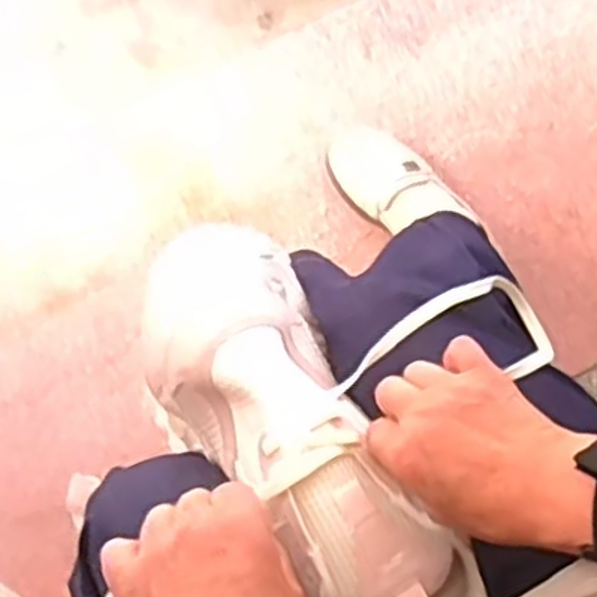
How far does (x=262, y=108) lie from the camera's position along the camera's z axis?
3.380ft

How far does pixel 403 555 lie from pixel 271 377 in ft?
0.39

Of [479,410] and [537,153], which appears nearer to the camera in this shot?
[479,410]

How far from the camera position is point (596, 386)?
0.89 metres

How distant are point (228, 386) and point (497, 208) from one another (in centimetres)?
57.5

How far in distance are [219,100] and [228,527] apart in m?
0.73

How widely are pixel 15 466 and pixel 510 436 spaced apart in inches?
26.73

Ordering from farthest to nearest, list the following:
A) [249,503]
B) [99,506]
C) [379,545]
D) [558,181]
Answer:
[558,181]
[99,506]
[379,545]
[249,503]

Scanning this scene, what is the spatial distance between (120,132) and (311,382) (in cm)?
61.5

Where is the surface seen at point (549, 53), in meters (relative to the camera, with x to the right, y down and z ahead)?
(0.292, -0.284, 1.011)

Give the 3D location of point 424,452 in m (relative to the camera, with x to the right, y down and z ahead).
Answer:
(0.059, 0.072, 0.403)

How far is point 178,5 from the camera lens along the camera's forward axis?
42.91 inches

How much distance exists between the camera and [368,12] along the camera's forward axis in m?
1.04

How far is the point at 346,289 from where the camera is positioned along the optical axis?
0.54 metres

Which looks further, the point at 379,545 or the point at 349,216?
the point at 349,216

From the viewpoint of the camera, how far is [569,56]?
1005mm

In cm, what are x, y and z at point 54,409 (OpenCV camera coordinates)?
(-25.3, 11.8, 95.7)

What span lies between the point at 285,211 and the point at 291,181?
0.04 m

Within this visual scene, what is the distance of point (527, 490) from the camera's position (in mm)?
376

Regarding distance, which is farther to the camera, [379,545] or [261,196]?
[261,196]

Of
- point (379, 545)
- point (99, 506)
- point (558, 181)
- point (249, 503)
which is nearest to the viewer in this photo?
point (249, 503)

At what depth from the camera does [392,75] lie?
1020 millimetres

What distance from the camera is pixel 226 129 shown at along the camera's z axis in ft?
3.36
